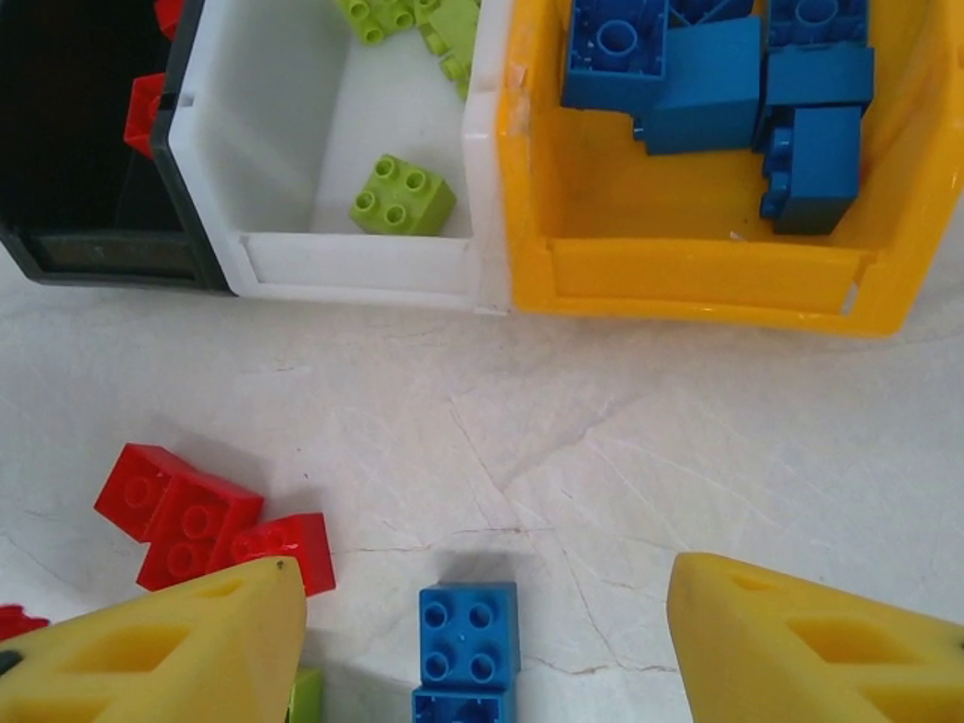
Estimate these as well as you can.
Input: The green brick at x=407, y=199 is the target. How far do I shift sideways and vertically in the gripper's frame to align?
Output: 3.0cm to the left; 2.6cm up
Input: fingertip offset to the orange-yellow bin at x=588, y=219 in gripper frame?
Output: 4.3cm to the right; 2.0cm up; 17.0cm forward
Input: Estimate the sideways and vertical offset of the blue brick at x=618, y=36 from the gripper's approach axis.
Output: 4.5cm to the right; 8.4cm up
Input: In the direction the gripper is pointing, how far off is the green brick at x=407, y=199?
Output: 17.8cm
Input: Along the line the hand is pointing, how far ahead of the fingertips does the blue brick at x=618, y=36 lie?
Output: 15.4cm
